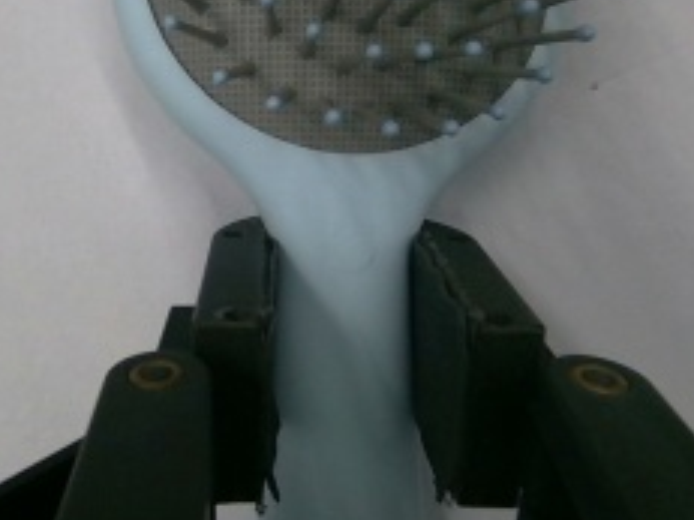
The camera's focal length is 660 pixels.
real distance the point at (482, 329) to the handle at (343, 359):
21mm.
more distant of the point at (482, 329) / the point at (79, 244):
The point at (79, 244).
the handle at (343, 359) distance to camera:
84mm.
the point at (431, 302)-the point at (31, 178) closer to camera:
The point at (431, 302).
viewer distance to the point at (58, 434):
111mm.
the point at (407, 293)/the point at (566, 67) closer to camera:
The point at (407, 293).
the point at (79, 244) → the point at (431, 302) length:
65mm.
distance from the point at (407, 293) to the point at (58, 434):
68mm.
